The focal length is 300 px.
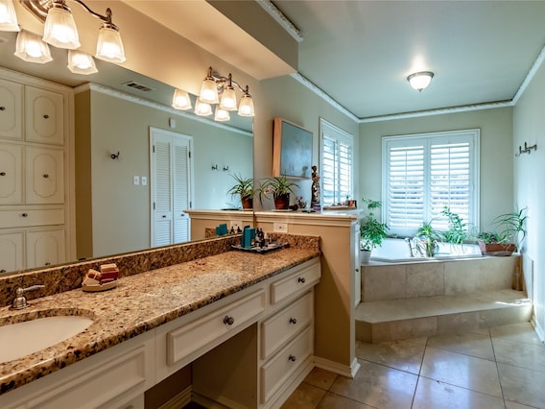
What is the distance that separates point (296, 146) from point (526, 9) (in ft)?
6.49

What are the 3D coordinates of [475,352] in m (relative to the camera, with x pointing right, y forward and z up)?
(1.60, 2.34, -1.17)

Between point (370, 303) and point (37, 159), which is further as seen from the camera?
point (370, 303)

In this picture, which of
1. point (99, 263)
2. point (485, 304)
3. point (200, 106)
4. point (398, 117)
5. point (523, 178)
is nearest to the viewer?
point (99, 263)

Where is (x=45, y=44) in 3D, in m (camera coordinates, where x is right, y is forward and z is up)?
(-0.87, 1.18, 0.62)

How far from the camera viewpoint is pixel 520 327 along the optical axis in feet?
9.08

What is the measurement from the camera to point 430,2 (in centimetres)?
200

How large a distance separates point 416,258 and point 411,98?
221 centimetres

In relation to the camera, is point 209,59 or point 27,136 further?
point 209,59

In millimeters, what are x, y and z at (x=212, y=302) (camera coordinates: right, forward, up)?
(-235, 1190, -387)

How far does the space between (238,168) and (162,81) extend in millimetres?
748

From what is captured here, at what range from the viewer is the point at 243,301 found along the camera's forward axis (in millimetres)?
1385

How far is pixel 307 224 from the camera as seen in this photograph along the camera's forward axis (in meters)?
2.13

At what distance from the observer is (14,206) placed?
1.07 metres

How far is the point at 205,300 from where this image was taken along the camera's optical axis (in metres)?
1.14

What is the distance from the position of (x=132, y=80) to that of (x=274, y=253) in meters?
1.27

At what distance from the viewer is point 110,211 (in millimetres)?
1373

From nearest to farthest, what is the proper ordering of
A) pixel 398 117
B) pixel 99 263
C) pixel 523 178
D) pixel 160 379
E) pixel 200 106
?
pixel 160 379 < pixel 99 263 < pixel 200 106 < pixel 523 178 < pixel 398 117

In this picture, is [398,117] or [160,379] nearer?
[160,379]

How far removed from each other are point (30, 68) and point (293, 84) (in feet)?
7.85

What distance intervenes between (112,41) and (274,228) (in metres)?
1.47

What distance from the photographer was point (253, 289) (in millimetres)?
1467

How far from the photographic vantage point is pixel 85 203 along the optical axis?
1.25 metres
